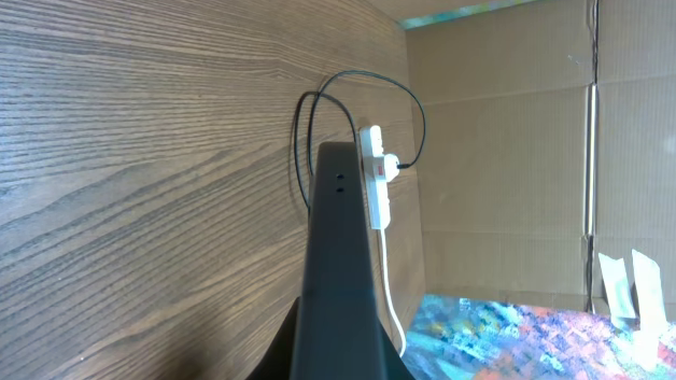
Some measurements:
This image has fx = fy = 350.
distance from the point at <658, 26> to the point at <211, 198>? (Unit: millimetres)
Around 981 millimetres
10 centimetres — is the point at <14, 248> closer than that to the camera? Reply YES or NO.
NO
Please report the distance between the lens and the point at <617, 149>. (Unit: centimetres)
Around 82.1 centimetres
